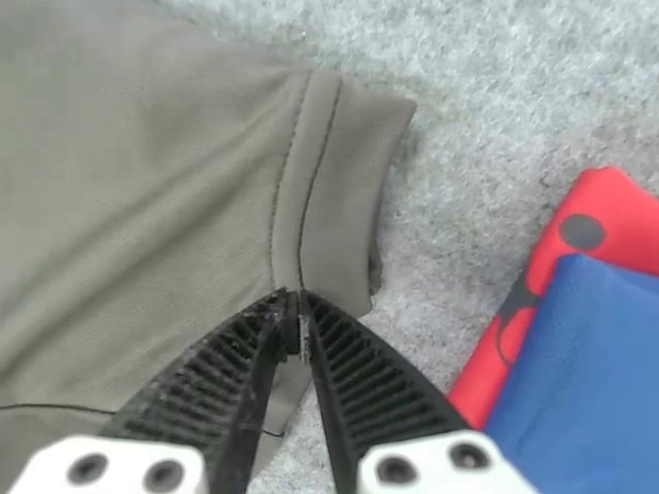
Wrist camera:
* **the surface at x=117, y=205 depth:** 5.2 inches.
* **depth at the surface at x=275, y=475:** 7.3 inches.
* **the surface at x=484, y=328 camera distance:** 6.0 inches.
